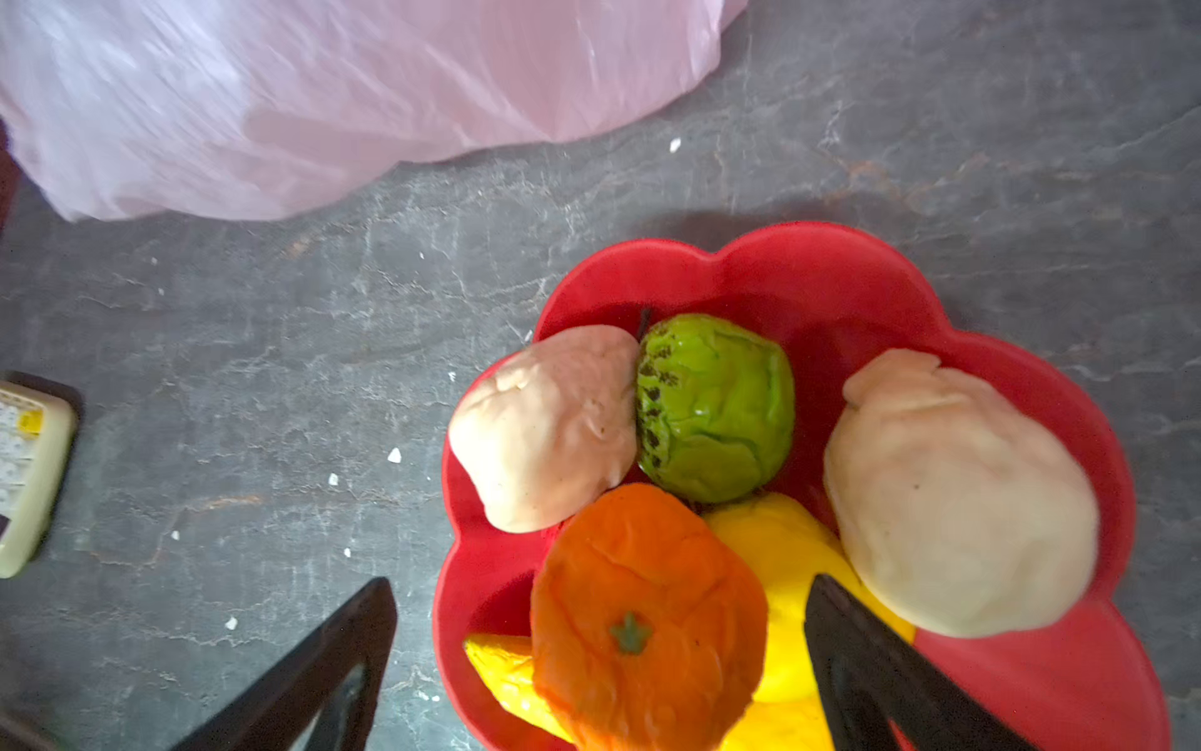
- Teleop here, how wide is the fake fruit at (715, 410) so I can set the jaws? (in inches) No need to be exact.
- 2 in
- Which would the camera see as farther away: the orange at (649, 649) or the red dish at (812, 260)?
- The red dish
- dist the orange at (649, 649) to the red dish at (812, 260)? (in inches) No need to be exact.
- 6 in
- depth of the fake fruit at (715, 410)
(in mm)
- 151 mm
